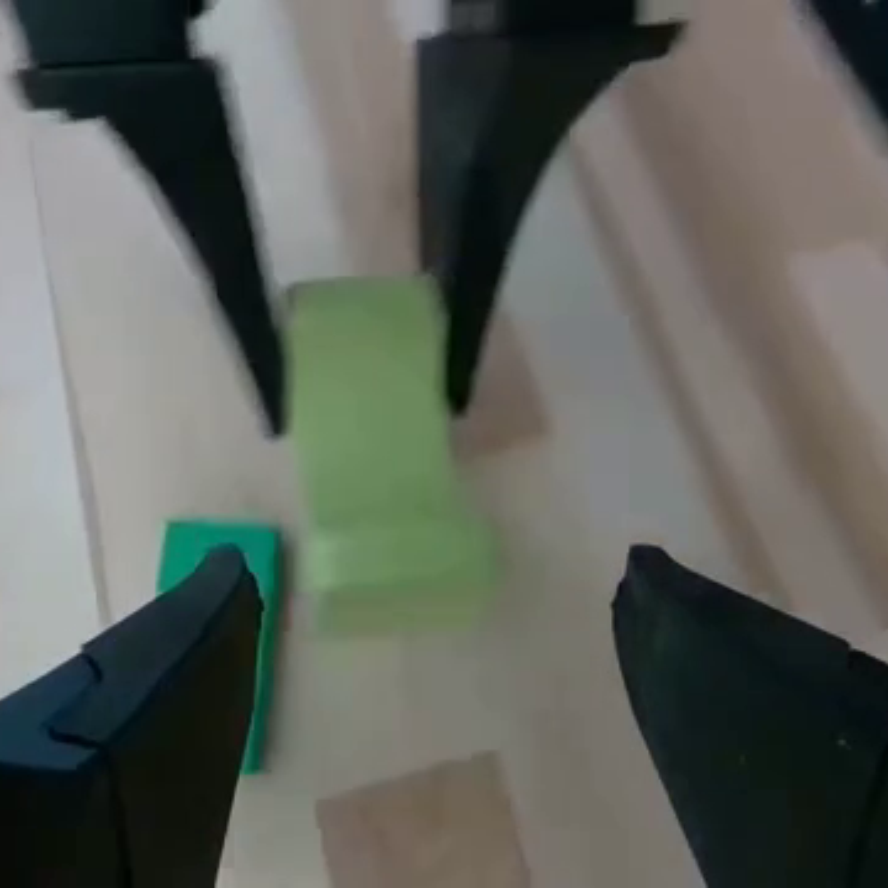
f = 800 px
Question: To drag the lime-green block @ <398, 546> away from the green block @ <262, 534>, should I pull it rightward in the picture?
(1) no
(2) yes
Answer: 2

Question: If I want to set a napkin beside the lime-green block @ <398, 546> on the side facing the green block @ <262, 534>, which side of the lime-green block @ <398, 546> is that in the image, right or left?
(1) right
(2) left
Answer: 2

